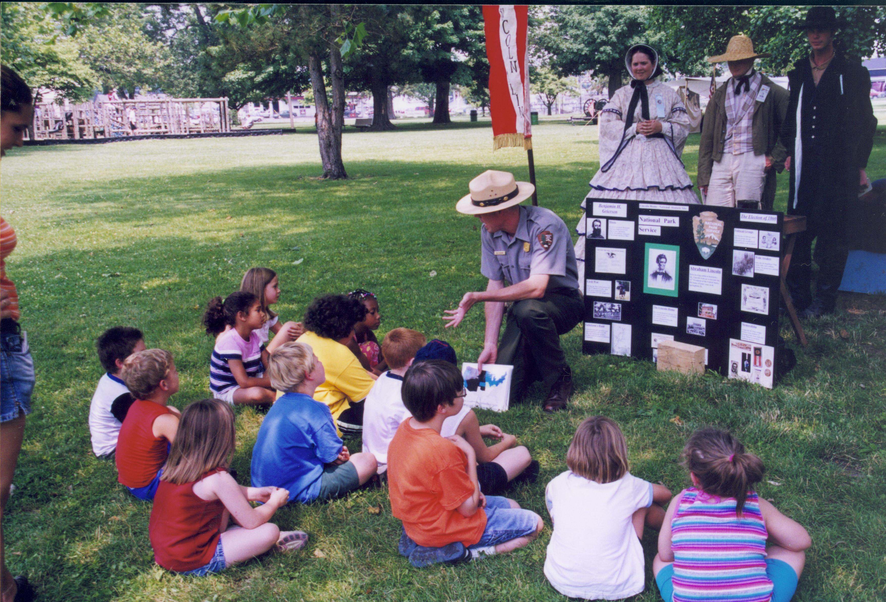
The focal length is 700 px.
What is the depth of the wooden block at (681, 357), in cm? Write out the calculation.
Endpoints: (657, 354), (704, 360)
True size ≈ 31.9 cm
Size in the image = √((704 - 657)² + (360 - 354)²) = 47 px
Depth = focal length × true size / size in the image = 700 × 31.9 / 47 = 475.1 cm
